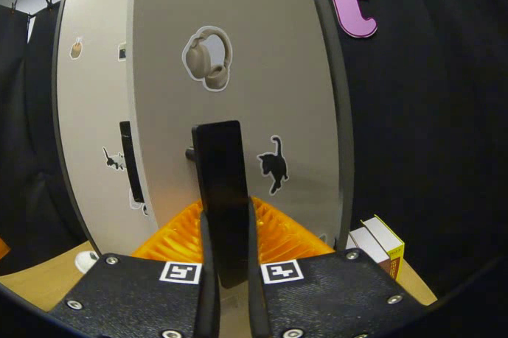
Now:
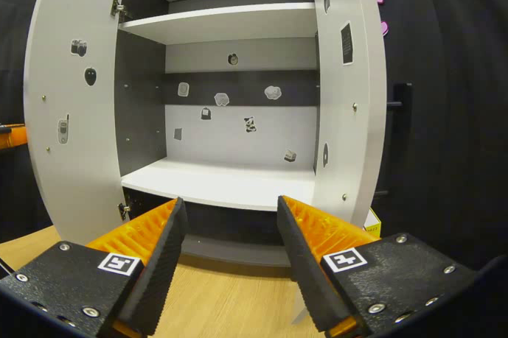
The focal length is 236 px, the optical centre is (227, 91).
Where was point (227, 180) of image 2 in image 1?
hidden
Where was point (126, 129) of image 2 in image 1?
hidden
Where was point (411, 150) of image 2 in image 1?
[416, 154]
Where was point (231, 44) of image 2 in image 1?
hidden
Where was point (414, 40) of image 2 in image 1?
[405, 36]
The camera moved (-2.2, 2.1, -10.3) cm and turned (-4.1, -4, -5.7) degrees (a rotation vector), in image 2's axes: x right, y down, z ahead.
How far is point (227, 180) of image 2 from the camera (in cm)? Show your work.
Match in image 1: hidden, so can't triangulate
Depth ≈ 60.9 cm
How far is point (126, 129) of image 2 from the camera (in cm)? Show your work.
Match in image 1: hidden, so can't triangulate
Depth ≈ 61.0 cm
